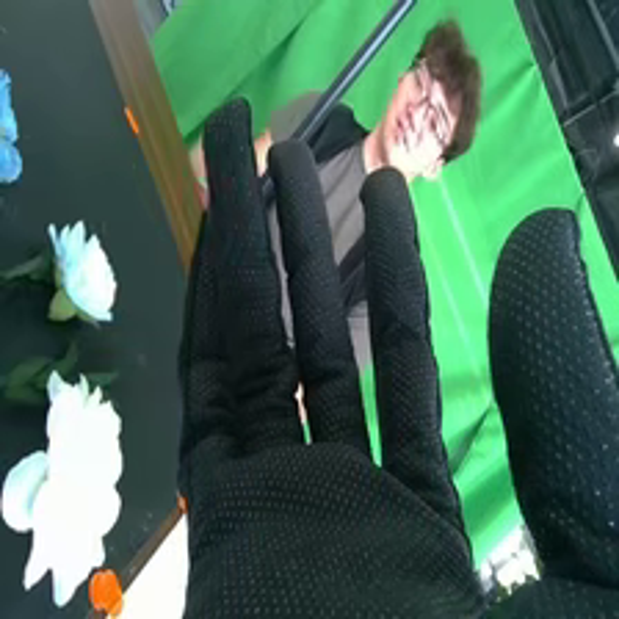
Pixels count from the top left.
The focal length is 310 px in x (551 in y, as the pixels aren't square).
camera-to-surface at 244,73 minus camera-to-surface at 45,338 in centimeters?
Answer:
about 110.2 centimetres
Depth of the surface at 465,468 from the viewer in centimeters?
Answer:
about 151.6 centimetres
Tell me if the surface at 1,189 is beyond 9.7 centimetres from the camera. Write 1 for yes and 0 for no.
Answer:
1
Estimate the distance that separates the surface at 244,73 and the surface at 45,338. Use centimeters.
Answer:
about 124.5 centimetres
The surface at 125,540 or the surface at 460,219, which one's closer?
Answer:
the surface at 125,540
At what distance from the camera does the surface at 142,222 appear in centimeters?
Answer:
about 35.6 centimetres
